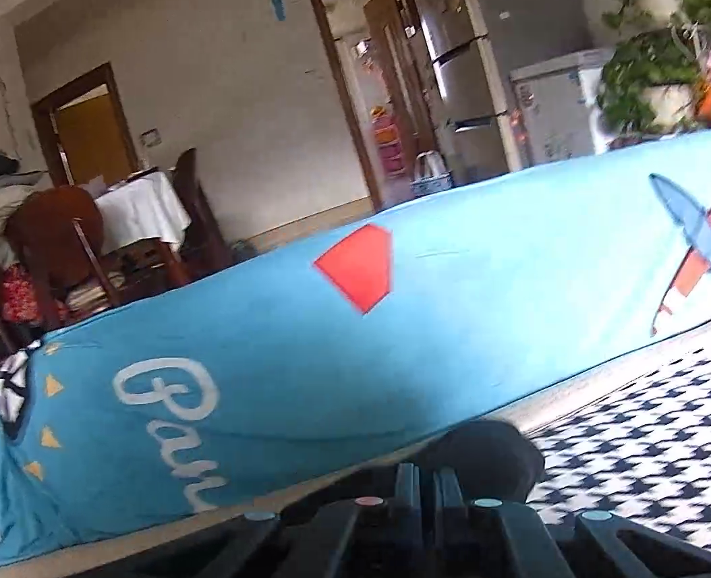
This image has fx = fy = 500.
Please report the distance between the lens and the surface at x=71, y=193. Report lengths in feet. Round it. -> 5 ft.
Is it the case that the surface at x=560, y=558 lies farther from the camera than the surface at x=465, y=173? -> No.
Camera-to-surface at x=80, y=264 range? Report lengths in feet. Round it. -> 5 ft.
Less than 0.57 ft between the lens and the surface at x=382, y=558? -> Yes.
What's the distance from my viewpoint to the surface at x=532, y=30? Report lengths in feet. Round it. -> 6 ft.
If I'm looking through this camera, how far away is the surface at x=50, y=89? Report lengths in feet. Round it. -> 12 ft.
